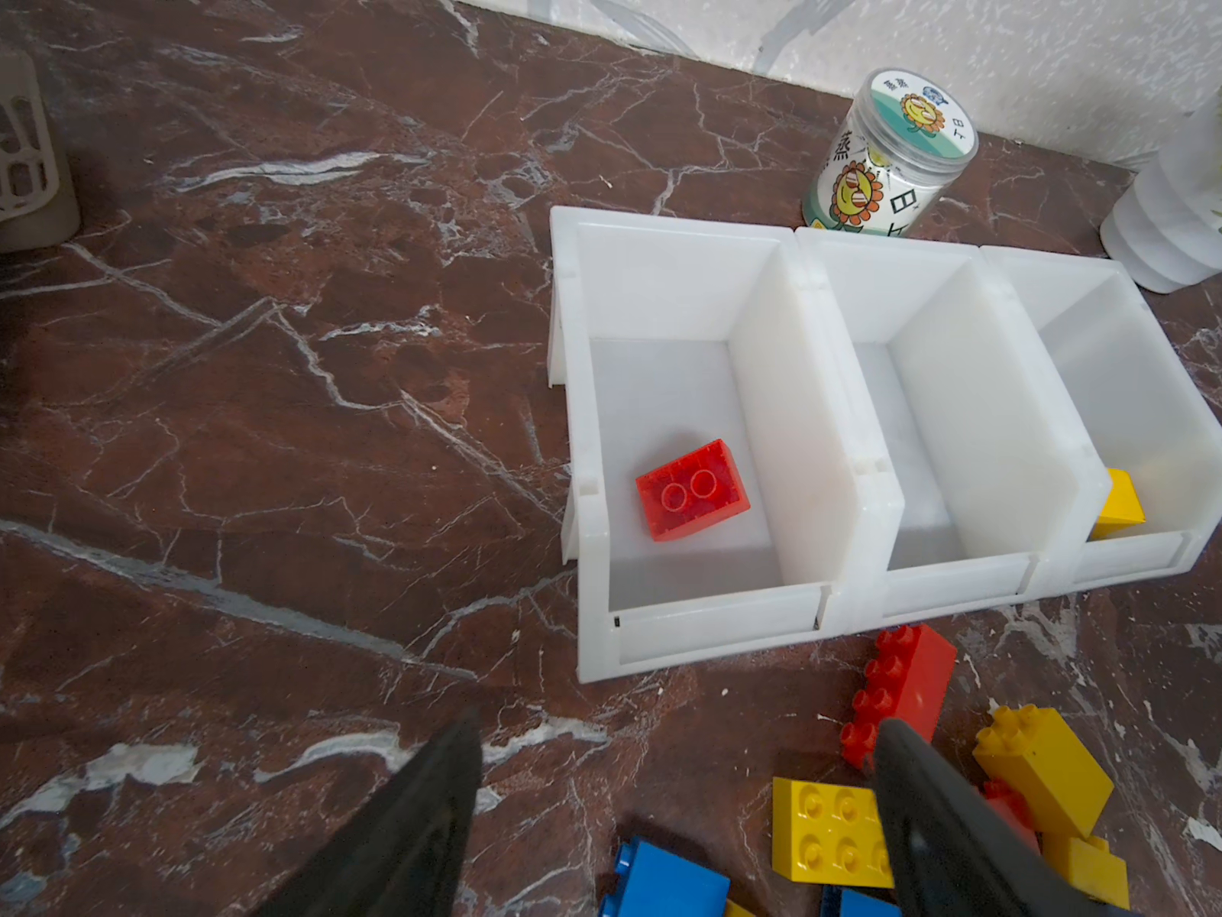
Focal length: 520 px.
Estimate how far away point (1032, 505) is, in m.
0.26
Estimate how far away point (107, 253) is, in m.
0.25
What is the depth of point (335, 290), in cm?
27.0
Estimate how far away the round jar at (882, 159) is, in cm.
33.5
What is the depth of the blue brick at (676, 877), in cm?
20.1
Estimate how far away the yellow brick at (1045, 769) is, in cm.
23.7
